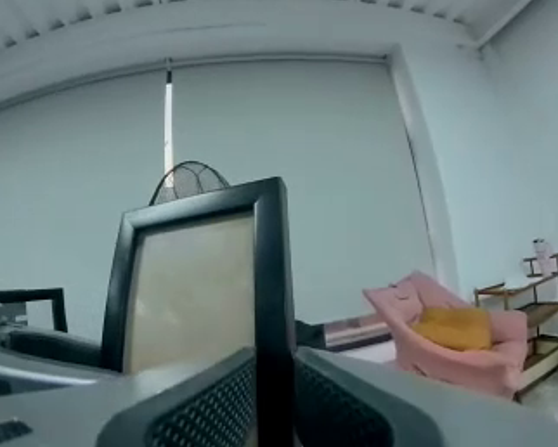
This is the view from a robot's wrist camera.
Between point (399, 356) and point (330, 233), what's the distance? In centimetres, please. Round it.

About 84 centimetres.

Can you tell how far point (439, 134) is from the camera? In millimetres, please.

About 1650 millimetres.

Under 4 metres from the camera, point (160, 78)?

Yes.

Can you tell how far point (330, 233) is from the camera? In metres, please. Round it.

About 1.68 metres.

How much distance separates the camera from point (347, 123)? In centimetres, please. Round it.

About 182 centimetres.

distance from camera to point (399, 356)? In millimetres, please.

About 1096 millimetres.

